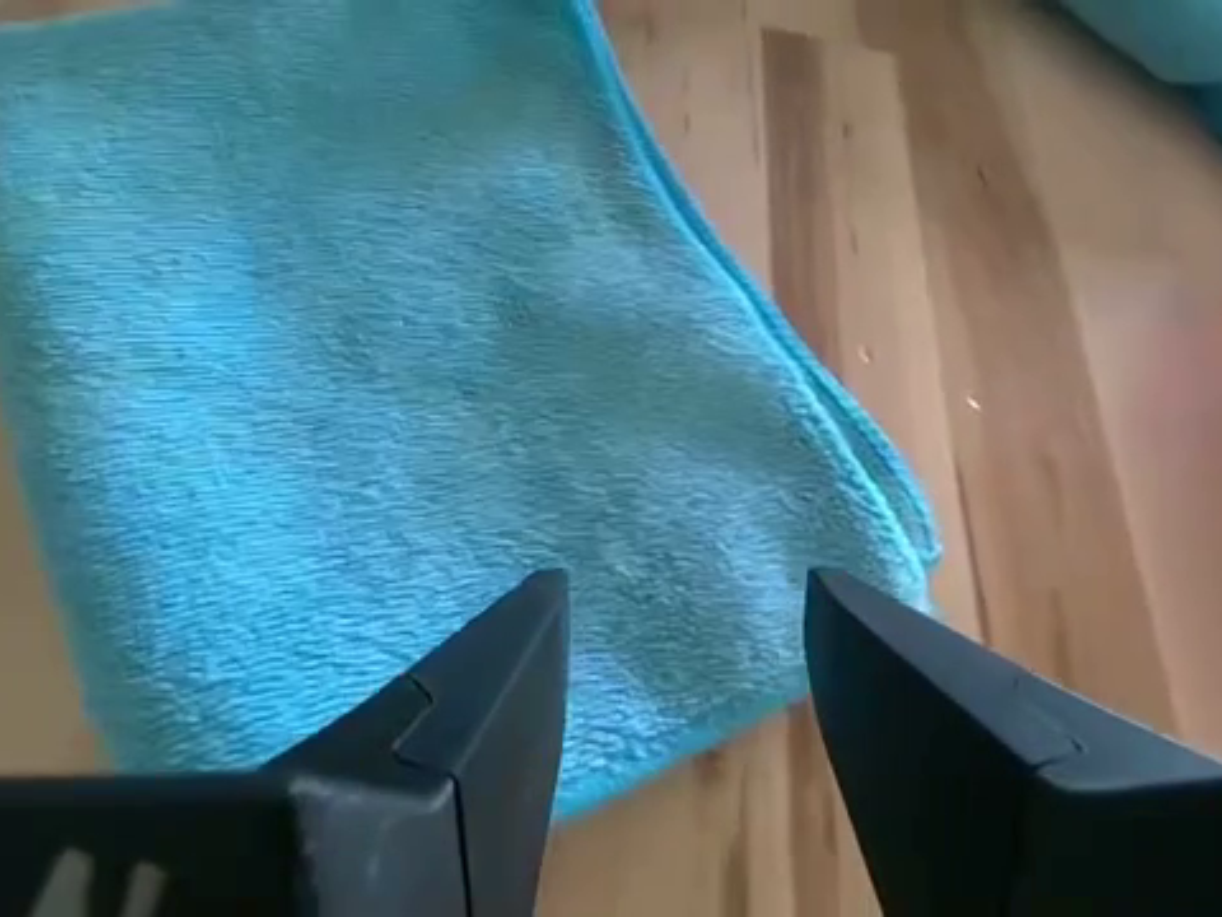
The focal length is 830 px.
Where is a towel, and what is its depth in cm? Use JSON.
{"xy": [403, 368], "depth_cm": 17.9}
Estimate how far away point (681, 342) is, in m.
0.19
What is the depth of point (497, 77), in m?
0.22
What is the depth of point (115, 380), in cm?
16.5
